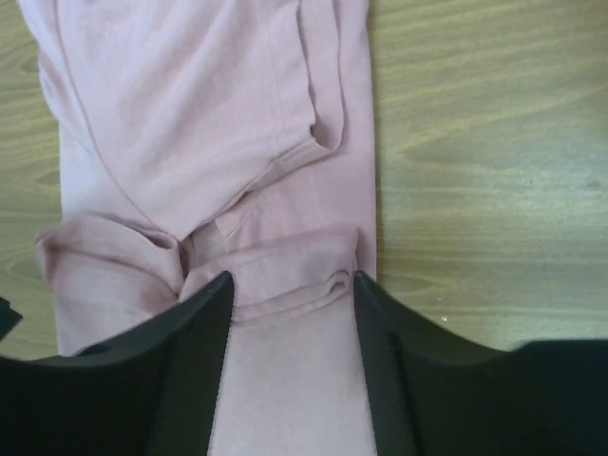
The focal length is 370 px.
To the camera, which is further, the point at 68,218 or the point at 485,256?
the point at 68,218

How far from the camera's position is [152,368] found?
74mm

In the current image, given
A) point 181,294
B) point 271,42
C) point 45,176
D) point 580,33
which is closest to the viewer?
point 580,33

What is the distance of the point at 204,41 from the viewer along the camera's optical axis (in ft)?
0.742

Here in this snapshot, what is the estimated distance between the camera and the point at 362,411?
0.226 metres

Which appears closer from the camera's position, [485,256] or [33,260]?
[485,256]

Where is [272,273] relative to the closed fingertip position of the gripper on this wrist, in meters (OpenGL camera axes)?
(-0.015, -0.006, -0.076)

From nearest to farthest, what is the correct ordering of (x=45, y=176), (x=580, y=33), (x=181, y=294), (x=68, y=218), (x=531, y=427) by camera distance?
(x=531, y=427)
(x=580, y=33)
(x=181, y=294)
(x=68, y=218)
(x=45, y=176)

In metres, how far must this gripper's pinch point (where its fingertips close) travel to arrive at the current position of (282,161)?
0.083

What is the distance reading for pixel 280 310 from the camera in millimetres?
234

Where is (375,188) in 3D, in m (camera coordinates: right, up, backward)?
(0.039, 0.023, -0.212)

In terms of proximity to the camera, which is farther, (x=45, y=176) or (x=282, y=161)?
(x=45, y=176)

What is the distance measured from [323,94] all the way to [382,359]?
0.515 ft

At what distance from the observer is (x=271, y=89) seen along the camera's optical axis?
0.732ft

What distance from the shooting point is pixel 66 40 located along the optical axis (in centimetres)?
24.6

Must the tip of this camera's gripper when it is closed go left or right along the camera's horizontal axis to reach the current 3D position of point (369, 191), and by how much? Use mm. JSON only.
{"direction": "right", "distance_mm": 41}

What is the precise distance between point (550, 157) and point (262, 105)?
15.8 cm

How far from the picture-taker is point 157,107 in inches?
9.33

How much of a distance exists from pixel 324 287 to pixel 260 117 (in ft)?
0.358

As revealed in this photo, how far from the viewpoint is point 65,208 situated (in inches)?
11.20

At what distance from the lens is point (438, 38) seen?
19.3cm

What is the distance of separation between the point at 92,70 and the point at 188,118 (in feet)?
0.253

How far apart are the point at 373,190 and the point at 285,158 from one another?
2.08 inches

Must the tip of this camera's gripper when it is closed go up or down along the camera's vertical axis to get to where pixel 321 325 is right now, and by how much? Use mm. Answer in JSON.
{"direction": "down", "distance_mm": 39}

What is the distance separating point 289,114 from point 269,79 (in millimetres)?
26

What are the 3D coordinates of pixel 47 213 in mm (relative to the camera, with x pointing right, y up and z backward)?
(-217, 14, -308)

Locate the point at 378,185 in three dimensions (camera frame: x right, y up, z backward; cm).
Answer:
(4.1, 2.5, -21.1)
